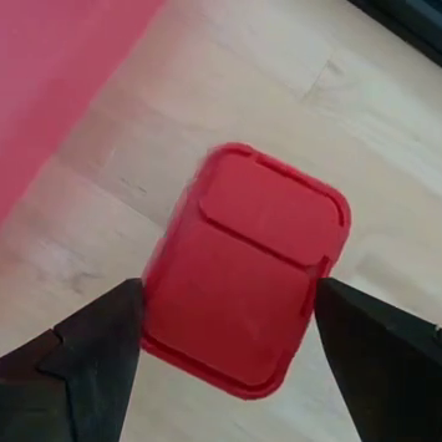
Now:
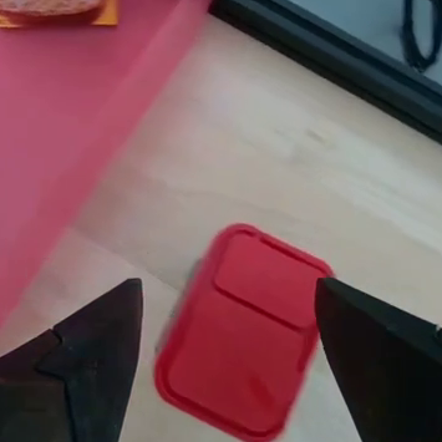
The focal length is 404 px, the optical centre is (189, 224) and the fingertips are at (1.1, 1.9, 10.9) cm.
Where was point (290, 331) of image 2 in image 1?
[294, 270]
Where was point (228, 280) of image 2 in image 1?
[217, 208]
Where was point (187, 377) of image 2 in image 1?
[170, 324]
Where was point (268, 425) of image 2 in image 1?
[263, 378]
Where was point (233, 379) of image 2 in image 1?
[225, 326]
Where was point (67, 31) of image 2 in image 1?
out of view
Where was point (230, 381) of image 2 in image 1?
[222, 329]
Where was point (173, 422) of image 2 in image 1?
[157, 376]
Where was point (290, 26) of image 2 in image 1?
out of view
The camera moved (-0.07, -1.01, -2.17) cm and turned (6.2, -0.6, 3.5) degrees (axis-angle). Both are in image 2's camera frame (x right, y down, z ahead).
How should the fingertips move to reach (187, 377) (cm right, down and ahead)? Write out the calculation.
Match in image 1: (170, 324)
Lens distortion: small
With the camera's turn undone = (170, 324) rotated by (-6.2, 0.6, -3.5) degrees = (181, 373)
Parallax in x = 181 - 187 = -6 px, too small to triangulate
Depth: about 12.6 cm
Right of the camera = (x - centre x) * depth / focal length = (187 - 189) * 12.6 / 404 = -0.1 cm
Down from the camera = (y - centre y) * depth / focal length = (377 - 224) * 12.6 / 404 = 4.8 cm
Offset = (right, down, depth) - fingertips = (-0.1, 4.8, 12.6) - (1.1, 1.9, 10.9) = (-1.2, 2.9, 1.7) cm
If I closed now, would that point be between the fingertips? no
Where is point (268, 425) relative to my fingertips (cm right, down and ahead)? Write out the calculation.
Match in image 1: (263, 378)
Lens distortion: small
With the camera's turn undone = (263, 378) rotated by (-6.2, 0.6, -3.5) degrees = (282, 426)
Parallax in x = 282 - 268 = 14 px
Pixels from centre = 282 - 189 = 93 px
Depth = (focal length * move right - pixels from centre * move ahead) / parallax = (404 * (-0.07) - 93 * (-2.17)) / 14 = (-28.28 - (-201.81)) / 14 = 173.53 / 14 = 12.4 cm
Right of the camera = (x - centre x) * depth / focal length = (268 - 189) * 12.4 / 404 = 2.4 cm
Down from the camera = (y - centre y) * depth / focal length = (425 - 224) * 12.4 / 404 = 6.2 cm
Offset = (right, down, depth) - fingertips = (2.4, 6.2, 12.4) - (1.1, 1.9, 10.9) = (1.3, 4.3, 1.5) cm
If I closed now, would that point be between the fingertips? no
